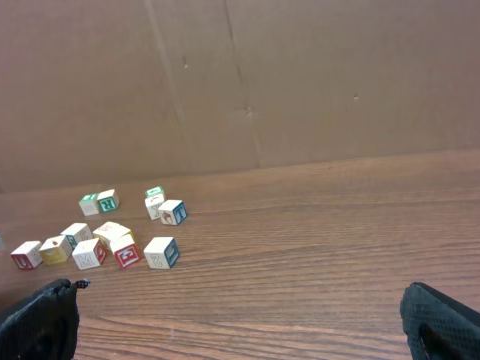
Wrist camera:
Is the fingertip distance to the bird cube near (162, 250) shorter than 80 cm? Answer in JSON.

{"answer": true}

